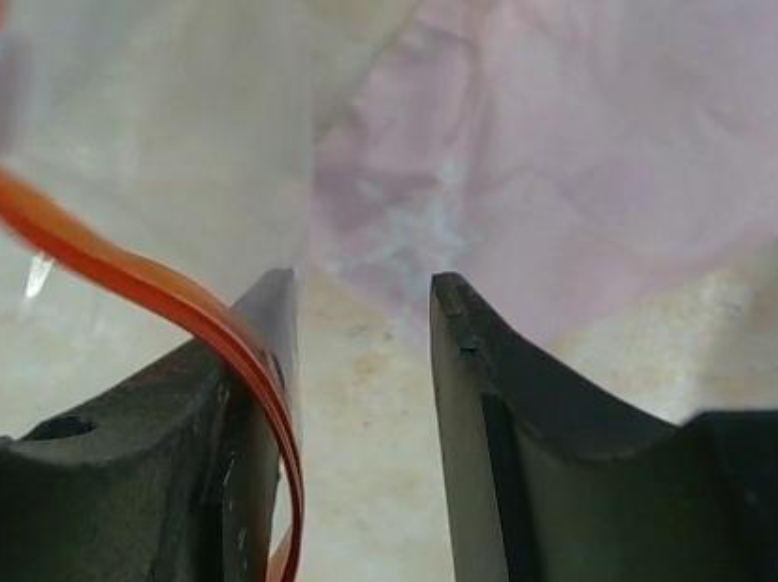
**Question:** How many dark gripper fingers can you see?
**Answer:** Two

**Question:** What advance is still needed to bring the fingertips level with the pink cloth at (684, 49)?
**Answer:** That'd be 8.6 cm.

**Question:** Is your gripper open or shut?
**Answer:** Open

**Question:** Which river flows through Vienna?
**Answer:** The Danube

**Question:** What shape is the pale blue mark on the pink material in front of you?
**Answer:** It is shaped like a star or snowflake.

